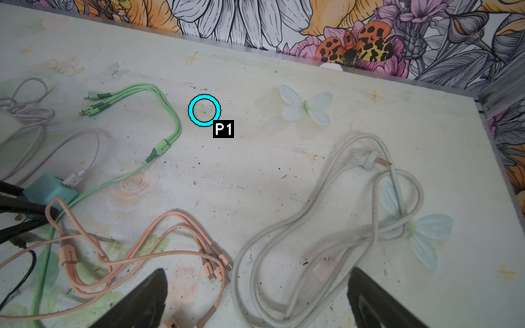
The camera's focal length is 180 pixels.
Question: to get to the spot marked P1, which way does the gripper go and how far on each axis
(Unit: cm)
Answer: Left: 9.1 cm, then up: 3.4 cm, then forward: 28.0 cm

